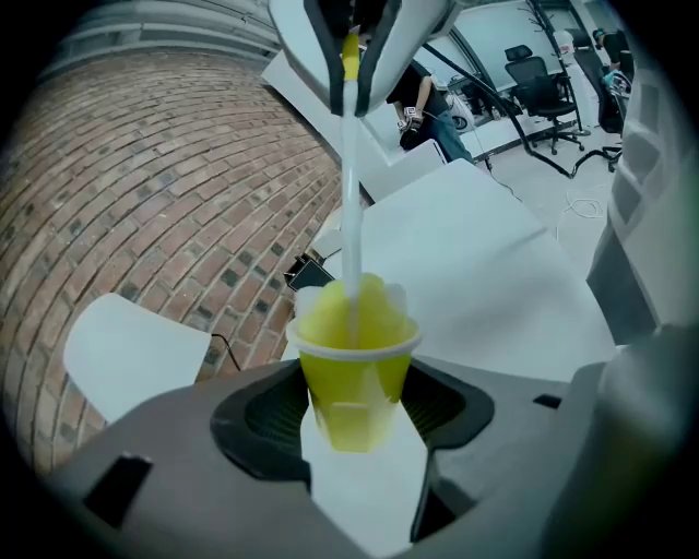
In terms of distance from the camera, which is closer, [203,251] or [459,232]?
[459,232]

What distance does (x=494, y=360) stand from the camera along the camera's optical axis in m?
0.134

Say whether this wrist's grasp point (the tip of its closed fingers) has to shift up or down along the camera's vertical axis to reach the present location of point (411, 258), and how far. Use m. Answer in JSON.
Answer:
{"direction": "up", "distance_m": 0.092}

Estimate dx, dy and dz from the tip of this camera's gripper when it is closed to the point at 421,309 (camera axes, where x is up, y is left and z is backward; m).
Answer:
(0.002, -0.102, -0.133)

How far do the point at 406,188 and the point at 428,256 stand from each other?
0.438m

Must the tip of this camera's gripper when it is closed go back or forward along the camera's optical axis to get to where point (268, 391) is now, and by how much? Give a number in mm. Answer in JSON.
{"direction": "back", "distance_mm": 63}

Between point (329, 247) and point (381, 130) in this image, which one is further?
point (381, 130)

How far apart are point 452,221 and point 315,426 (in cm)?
47.4

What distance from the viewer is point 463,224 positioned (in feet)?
0.947

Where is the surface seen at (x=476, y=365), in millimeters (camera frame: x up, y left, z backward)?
(-99, -141, -145)

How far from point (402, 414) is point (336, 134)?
53.33 inches

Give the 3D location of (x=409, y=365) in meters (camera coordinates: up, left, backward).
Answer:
(-0.041, -0.027, -0.068)

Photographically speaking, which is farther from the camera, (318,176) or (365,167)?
(365,167)

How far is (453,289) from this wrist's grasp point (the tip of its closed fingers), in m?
0.189

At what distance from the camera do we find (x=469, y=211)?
29.9 centimetres

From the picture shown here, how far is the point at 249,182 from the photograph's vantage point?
497 mm

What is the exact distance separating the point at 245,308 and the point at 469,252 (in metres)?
0.516

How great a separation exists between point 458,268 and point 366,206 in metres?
1.117

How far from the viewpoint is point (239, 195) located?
0.458m

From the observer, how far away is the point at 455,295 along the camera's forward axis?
217mm

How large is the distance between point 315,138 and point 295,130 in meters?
0.196

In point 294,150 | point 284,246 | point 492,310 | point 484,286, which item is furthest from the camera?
point 294,150

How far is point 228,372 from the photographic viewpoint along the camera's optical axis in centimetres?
30.3

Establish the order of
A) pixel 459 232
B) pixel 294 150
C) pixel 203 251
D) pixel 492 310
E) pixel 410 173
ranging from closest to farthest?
pixel 492 310
pixel 459 232
pixel 203 251
pixel 294 150
pixel 410 173

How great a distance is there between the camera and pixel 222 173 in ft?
1.366

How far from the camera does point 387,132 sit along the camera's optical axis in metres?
1.508

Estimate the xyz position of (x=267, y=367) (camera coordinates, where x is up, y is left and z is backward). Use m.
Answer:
(-0.041, 0.038, -0.065)
